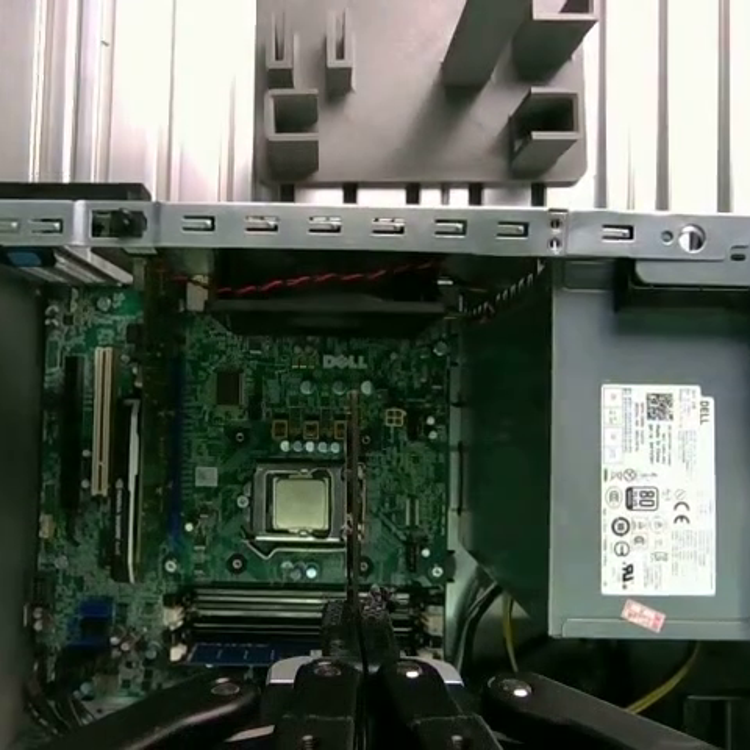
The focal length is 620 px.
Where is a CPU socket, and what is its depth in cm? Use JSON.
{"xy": [299, 499], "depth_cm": 36.4}
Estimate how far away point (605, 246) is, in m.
0.22
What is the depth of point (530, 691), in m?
0.10
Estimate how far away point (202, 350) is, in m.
0.37
